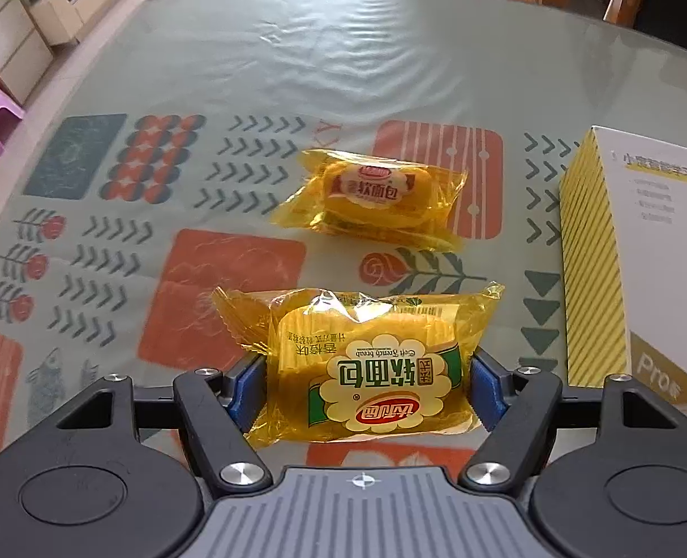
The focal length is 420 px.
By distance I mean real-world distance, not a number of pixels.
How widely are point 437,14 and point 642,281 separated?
0.346 meters

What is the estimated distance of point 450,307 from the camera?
0.136 metres

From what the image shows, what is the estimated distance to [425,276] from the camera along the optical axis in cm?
26.7

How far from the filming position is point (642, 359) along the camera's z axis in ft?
0.541

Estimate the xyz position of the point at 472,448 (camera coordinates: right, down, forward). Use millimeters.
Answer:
(74, 100, 225)

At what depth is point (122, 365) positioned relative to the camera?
0.849ft

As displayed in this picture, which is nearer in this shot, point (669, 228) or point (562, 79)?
point (669, 228)

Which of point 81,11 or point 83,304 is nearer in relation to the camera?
point 83,304

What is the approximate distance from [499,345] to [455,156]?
0.476 ft

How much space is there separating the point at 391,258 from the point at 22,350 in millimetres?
304

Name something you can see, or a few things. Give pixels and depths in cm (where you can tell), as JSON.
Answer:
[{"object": "glass-topped table", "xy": [361, 72]}, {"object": "yellow bread packet", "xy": [370, 366], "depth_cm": 12.5}]

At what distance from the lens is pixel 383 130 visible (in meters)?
0.314

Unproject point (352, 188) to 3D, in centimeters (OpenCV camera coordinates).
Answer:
(0.5, -5.5, 25.2)

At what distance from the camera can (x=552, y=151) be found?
29.8cm

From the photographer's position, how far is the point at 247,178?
0.307 metres

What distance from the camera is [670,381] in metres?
0.158

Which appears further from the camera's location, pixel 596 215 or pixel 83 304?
pixel 83 304

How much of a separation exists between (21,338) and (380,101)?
36.3 centimetres
